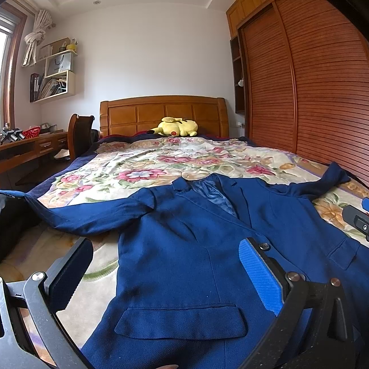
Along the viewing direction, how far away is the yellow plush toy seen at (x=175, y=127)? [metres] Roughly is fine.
1.6
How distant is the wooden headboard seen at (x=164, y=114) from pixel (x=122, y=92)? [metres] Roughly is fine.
0.5
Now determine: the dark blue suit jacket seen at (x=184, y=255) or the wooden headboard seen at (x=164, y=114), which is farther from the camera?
wooden headboard
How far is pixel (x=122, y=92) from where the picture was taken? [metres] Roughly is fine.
1.7
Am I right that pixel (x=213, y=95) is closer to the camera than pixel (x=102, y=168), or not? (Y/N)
N
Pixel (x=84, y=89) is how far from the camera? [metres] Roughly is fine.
1.6
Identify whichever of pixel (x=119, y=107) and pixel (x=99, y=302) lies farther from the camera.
pixel (x=119, y=107)
